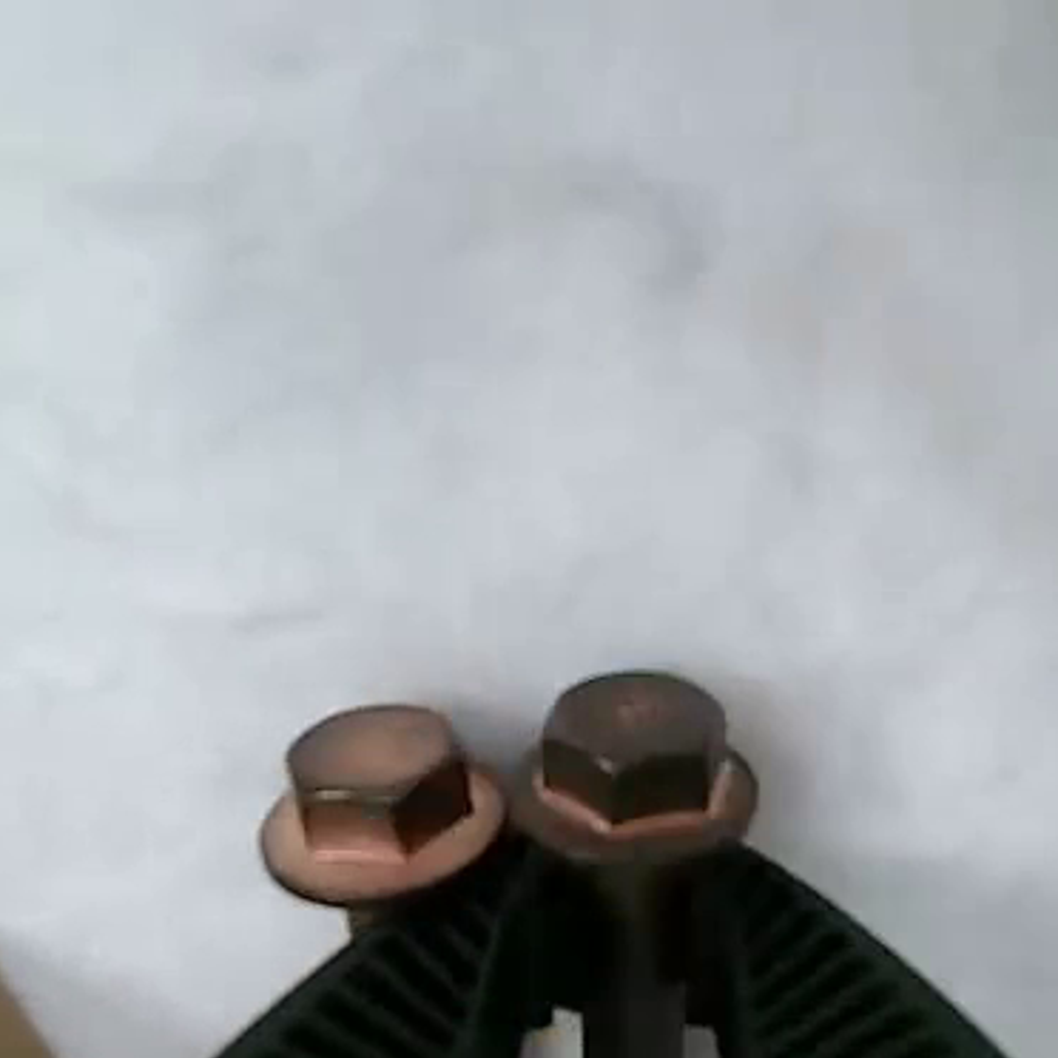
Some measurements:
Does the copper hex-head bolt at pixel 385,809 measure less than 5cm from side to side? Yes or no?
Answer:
Yes
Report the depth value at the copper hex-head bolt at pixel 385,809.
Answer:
4.2in
